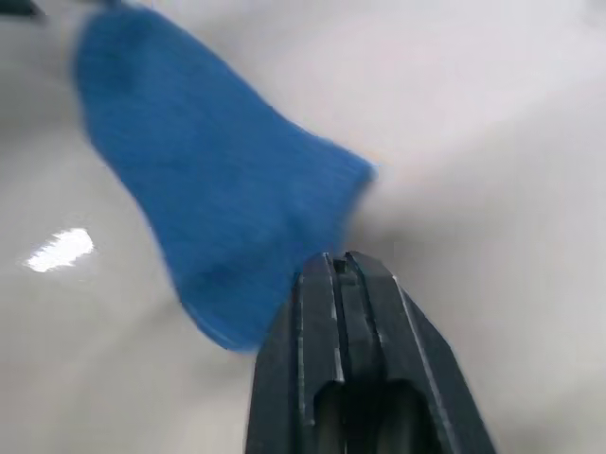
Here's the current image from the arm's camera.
Prompt: In terms of depth, which comes first from the camera: the spot at pixel <115, 129> or the spot at pixel <320, 290>?
Response: the spot at pixel <320, 290>

Prompt: I want to know how far the spot at pixel <222, 277> is from the camera.
Response: about 12.0 cm

Prompt: distance camera the spot at pixel <309, 305>
Response: about 6.7 cm

Prompt: Quick one: depth of the spot at pixel <295, 148>?
Response: about 14.7 cm

Prompt: i need the depth for the spot at pixel <341, 282>
Response: about 7.4 cm

Prompt: What depth would a depth sensor at the camera report for the spot at pixel <182, 239>?
Response: about 13.1 cm

